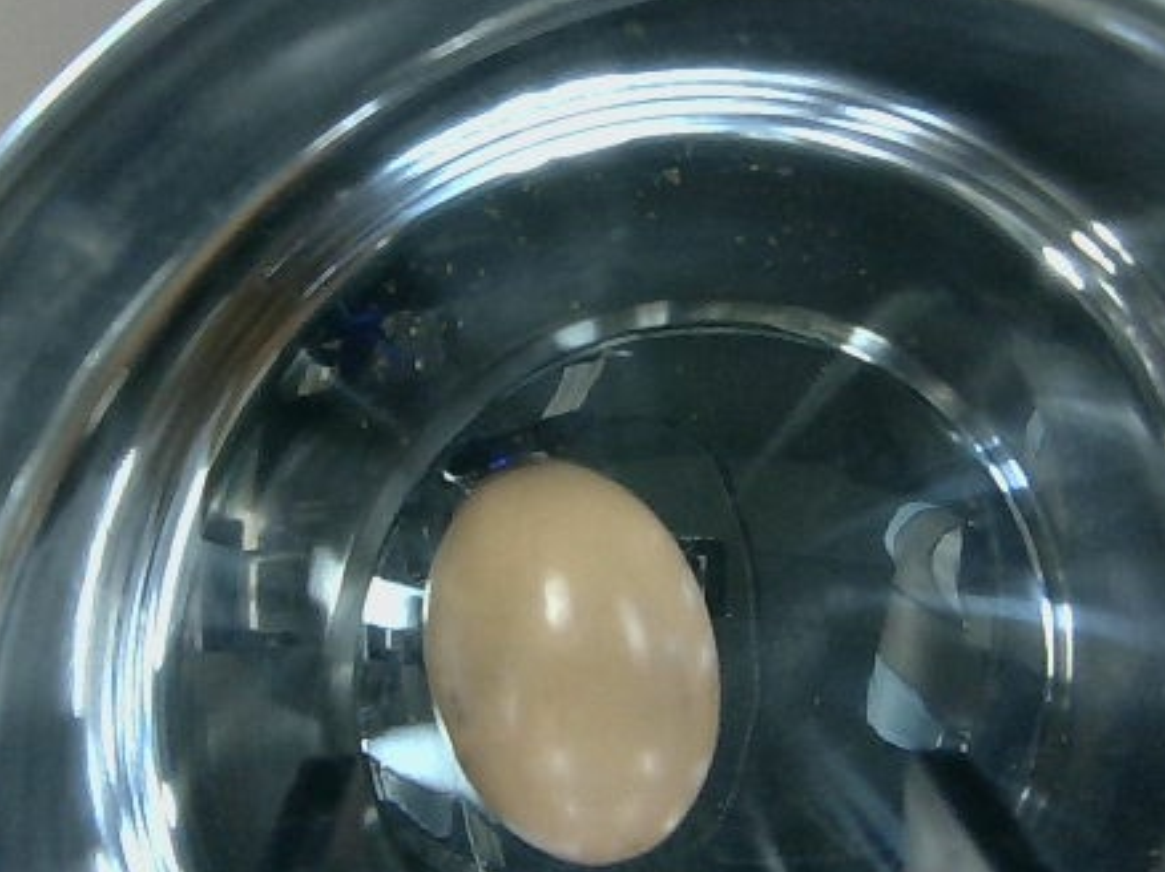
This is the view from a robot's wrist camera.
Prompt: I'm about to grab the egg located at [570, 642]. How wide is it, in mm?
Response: 44 mm

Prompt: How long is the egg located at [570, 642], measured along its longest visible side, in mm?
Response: 63 mm

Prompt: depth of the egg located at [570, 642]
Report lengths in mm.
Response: 180 mm

